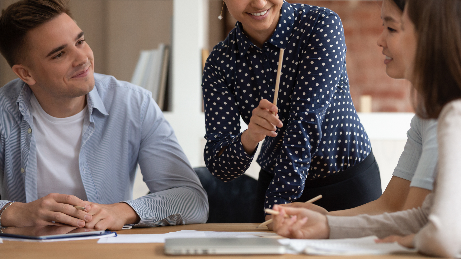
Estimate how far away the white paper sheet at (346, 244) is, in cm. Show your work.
Edge pixels: (288, 252), (415, 249)
Physical size ≈ 32.4 cm
Size in the image = √((415 − 288)² + (252 − 249)²) = 127 px
Focal length ≈ 1280 px
Depth = focal length × physical size ÷ size in the image = 1280 × 32.4 ÷ 127 = 326.6 cm
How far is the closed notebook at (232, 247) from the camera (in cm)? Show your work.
Edge pixels: (164, 246), (284, 246)
Physical size ≈ 30.6 cm
Size in the image = 284 − 164 = 120 px
Depth = focal length × physical size ÷ size in the image = 1280 × 30.6 ÷ 120 = 326.4 cm
